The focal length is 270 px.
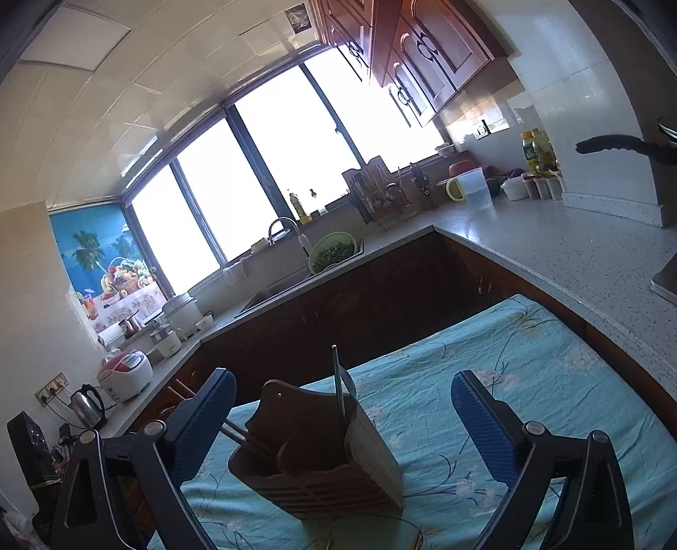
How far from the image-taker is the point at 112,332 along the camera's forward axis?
123.0 centimetres

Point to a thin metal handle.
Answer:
(338, 388)

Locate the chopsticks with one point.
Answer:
[234,436]

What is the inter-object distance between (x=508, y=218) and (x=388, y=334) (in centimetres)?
74.8

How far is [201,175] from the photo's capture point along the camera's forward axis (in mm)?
1757

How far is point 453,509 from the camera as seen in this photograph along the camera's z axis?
0.546ft

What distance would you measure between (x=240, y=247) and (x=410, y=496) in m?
1.90

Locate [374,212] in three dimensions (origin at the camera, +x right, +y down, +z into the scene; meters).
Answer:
(0.191, -0.332, 1.414)

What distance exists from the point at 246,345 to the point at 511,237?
1277mm

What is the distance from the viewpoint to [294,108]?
157.7 centimetres

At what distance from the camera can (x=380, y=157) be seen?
1.47 meters

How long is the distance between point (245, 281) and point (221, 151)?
97.1 centimetres

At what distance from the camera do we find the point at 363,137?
159.6 cm

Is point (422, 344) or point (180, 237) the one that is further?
point (180, 237)

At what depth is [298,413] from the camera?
0.757ft

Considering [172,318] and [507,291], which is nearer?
[507,291]

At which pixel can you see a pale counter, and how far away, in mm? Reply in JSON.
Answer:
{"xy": [556, 238], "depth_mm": 419}

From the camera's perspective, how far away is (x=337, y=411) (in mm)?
220

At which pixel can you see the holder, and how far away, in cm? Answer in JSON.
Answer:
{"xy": [336, 459], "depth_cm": 20.0}

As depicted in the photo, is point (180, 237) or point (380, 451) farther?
point (180, 237)

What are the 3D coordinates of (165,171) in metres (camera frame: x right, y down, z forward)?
(-1.394, -0.862, 1.755)
